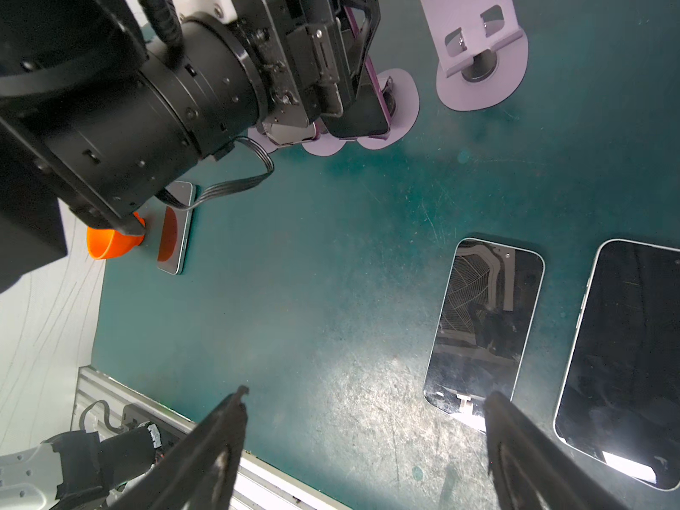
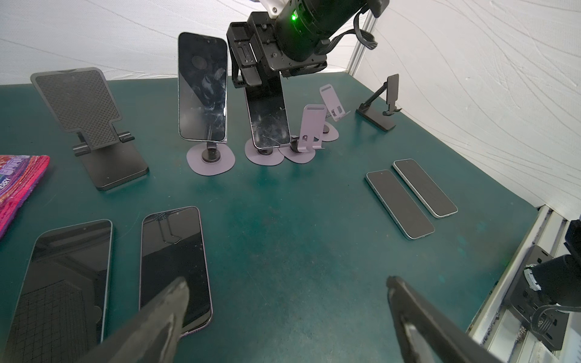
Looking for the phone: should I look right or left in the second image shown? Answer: left
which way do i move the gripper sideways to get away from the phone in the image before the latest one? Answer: left
